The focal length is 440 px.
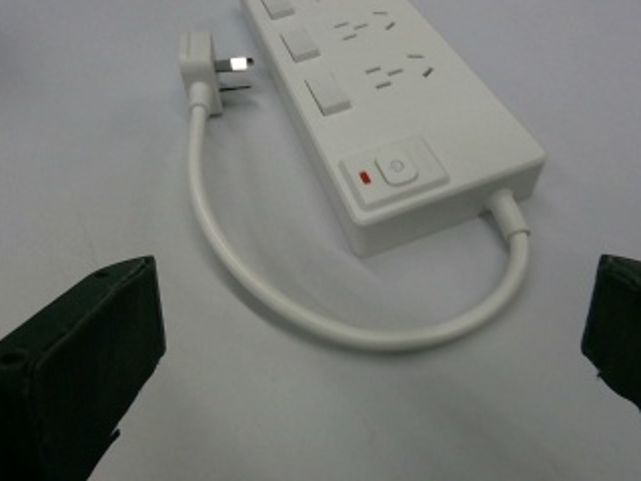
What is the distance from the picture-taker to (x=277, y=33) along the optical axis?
24.1cm

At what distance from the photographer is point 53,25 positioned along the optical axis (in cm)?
32.2

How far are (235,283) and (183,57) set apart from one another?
119 mm

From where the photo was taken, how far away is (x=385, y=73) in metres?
0.212

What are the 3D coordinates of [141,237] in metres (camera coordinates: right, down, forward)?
(-0.084, -0.001, 0.206)

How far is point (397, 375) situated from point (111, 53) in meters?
0.277

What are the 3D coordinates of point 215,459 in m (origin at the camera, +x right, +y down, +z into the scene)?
(-0.036, 0.075, 0.150)

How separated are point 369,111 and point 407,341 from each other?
10.5 centimetres

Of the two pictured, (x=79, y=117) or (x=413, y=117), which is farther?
(x=79, y=117)

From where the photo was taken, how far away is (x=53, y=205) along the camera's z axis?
0.730ft

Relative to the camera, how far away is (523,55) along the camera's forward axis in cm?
24.9

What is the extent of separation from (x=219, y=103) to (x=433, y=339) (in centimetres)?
16.7

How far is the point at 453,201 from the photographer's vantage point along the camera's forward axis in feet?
0.574

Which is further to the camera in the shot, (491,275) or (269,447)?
(491,275)

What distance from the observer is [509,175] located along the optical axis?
0.175m

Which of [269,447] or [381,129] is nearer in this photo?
[269,447]

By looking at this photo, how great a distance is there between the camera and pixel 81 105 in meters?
0.266

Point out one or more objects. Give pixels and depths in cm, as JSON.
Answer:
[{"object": "plug", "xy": [209, 55], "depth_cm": 22.1}]
